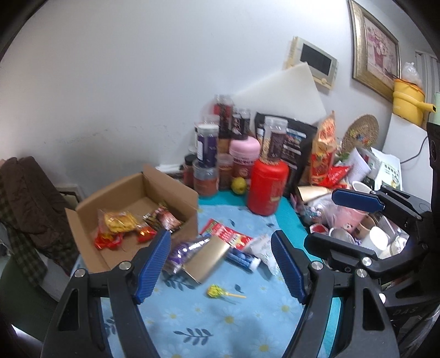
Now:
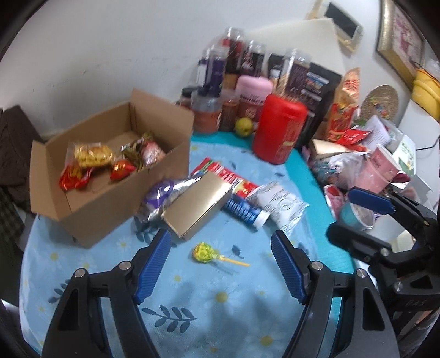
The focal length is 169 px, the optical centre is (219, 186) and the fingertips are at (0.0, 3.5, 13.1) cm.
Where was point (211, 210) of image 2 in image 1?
[218, 261]
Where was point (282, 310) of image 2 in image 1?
[274, 327]
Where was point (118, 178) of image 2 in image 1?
[144, 240]
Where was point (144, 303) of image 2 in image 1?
[175, 328]
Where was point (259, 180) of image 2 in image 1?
[253, 232]
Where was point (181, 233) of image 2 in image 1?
[197, 279]
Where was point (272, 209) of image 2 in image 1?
[262, 256]
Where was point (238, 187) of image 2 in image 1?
[237, 241]
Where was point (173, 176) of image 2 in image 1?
[187, 239]
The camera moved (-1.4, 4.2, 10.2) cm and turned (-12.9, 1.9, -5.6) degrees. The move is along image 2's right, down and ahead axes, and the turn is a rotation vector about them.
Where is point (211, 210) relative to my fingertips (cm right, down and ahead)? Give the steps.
In image 1: (218, 261)
Lens distortion: small
With the camera's turn undone = (218, 261) rotated by (12.9, -1.9, 5.6) degrees = (208, 218)
Disparity in y = 218 - 210 = 8 px, too small to triangulate
Depth by eye ~ 23.0 cm
Right of the camera = (x - centre x) * depth / focal length = (211 - 219) * 23.0 / 169 = -1.1 cm
Down from the camera = (y - centre y) * depth / focal length = (210 - 186) * 23.0 / 169 = 3.3 cm
Offset = (right, down, depth) - fingertips = (-1.1, 3.3, 23.0) - (0.0, 3.5, 13.1) = (-1.1, -0.2, 9.9) cm
Between the fingers? no
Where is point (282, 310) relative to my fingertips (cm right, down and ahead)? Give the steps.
In image 1: (274, 327)
Lens distortion: too large to triangulate
Depth by eye ~ 17.1 cm
Right of the camera ~ 8.5 cm
Down from the camera ~ 16.8 cm
Offset = (right, down, depth) - fingertips = (8.5, 16.8, 17.1) - (0.0, 3.5, 13.1) = (8.5, 13.3, 4.0) cm
Between the fingers? no
